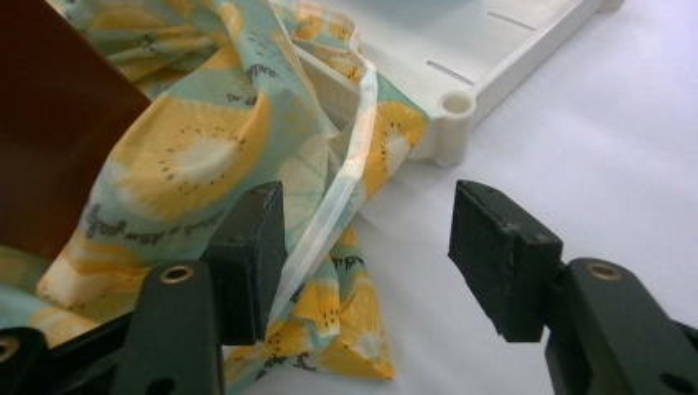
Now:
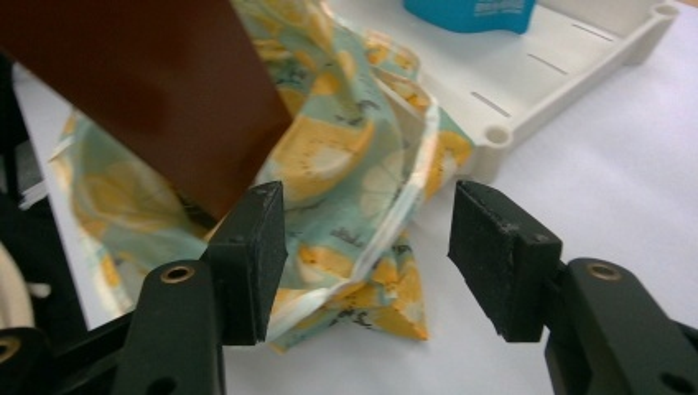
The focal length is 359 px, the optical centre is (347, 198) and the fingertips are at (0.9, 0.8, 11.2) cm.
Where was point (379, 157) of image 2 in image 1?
[292, 145]
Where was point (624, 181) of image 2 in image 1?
[617, 146]
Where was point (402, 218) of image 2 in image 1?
[333, 223]
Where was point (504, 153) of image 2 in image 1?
[469, 126]
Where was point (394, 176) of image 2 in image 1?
[318, 170]
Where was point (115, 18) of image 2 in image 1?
out of view
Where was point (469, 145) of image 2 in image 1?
[423, 118]
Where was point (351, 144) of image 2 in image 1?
[238, 128]
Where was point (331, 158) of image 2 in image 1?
[209, 152]
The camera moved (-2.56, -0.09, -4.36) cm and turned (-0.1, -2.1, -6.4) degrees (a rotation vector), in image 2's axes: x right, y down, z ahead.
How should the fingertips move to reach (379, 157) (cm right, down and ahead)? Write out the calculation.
Match in image 1: (292, 145)
Lens distortion: small
With the camera's turn undone = (292, 145) rotated by (0.1, 2.1, 6.4) degrees = (312, 140)
Shift in x = 312 - 379 = -67 px
Pixels from centre = 312 - 347 = -35 px
Depth = (focal length · move right - pixels from centre · move ahead) / shift = (359 · (-2.56) - (-35) · (-4.36)) / (-67) = (-919.04 - 152.6) / (-67) = -1071.64 / (-67) = 16.0 cm
Right of the camera = (x - centre x) · depth / focal length = (379 - 347) · 16.0 / 359 = 1.4 cm
Down from the camera = (y - centre y) · depth / focal length = (157 - 198) · 16.0 / 359 = -1.8 cm
From the fingertips = (right, down, depth) - fingertips = (1.4, -1.8, 16.0) - (0.9, 0.8, 11.2) = (0.5, -2.6, 4.8) cm
Between the fingers? no
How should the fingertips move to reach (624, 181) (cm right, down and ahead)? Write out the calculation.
Match in image 1: (617, 146)
Lens distortion: small, but the parallax is too slight for a reliable depth
Depth ≈ 21.6 cm
Right of the camera ≈ 16.9 cm
Down from the camera ≈ -1.0 cm
From the fingertips = (right, down, depth) - fingertips = (16.9, -1.0, 21.6) - (0.9, 0.8, 11.2) = (16.0, -1.8, 10.4) cm
Between the fingers? no
